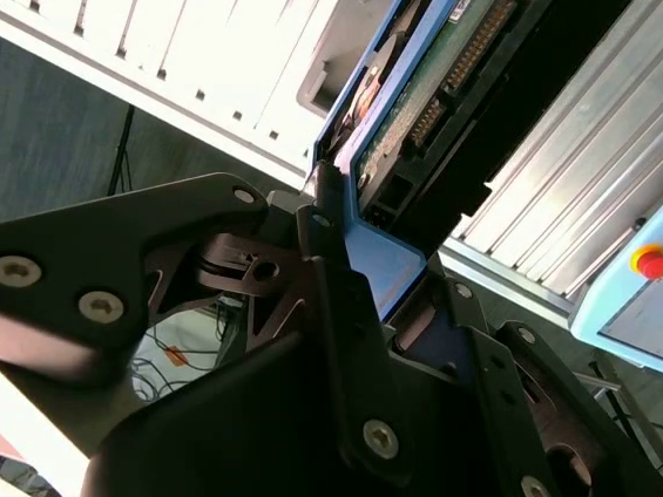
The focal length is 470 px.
- Between pixel x=222, y=156 and pixel x=202, y=400, what's closest to the camera?
- Pixel x=202, y=400, I think.
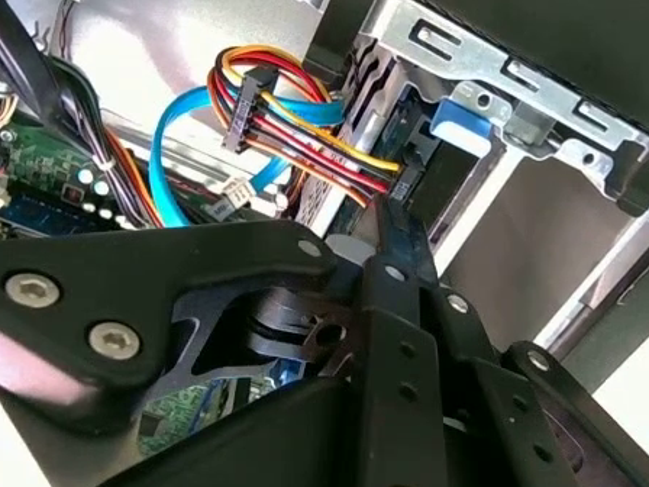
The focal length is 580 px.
- Between pixel x=635, y=390 and pixel x=622, y=284, what's closest to the camera?
- Pixel x=622, y=284, I think.
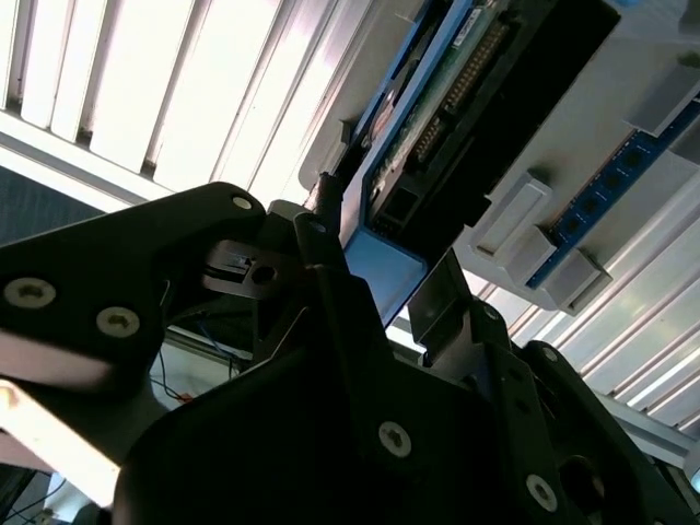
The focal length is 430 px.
- Between pixel x=559, y=432 and pixel x=641, y=375, what's closest to the camera?
- Pixel x=559, y=432, I think.
